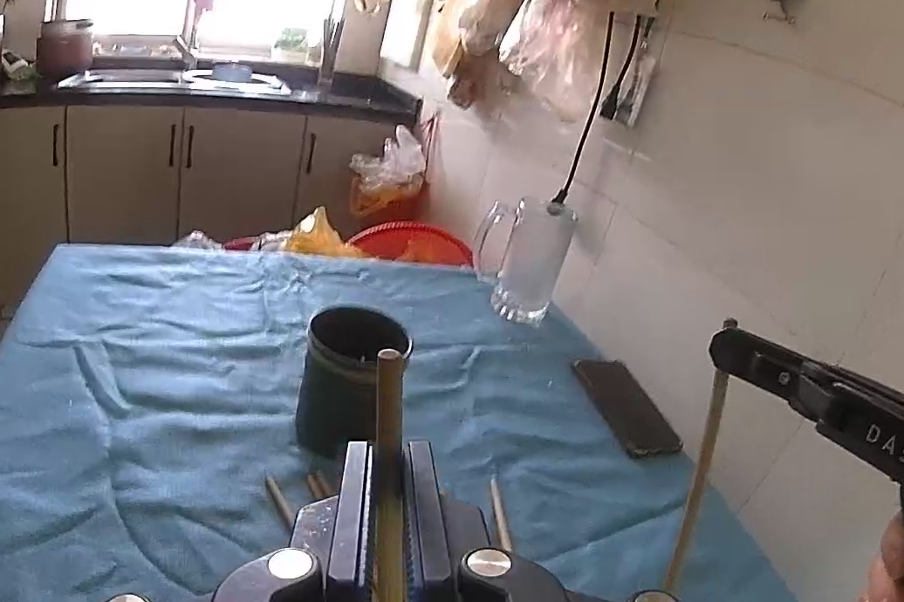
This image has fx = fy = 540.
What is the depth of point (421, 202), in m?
1.545
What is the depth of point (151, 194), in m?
1.496
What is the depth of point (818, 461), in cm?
44.7
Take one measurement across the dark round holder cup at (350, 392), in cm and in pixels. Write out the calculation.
Actual size ≈ 11.9 cm
Endpoints: (341, 453), (363, 308)
Size in the image = √((363 - 341)² + (453 - 308)²) = 147 px
